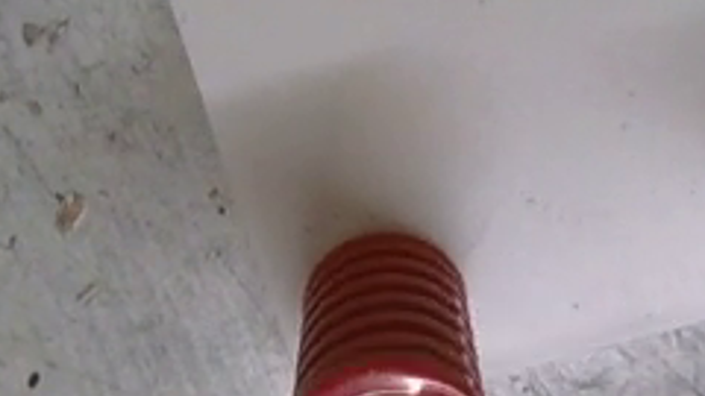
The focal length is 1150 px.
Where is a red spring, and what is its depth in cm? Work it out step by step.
Location: (383, 303)
Edge pixels: (298, 384), (480, 384)
Size in the image = 480 - 298 = 182 px
True size: about 2.6 cm
Distance = focal length * true size / size in the image = 1150 * 2.6 / 182 = 16.4 cm
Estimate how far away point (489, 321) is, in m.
0.22
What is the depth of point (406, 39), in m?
0.20
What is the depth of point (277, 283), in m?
0.22
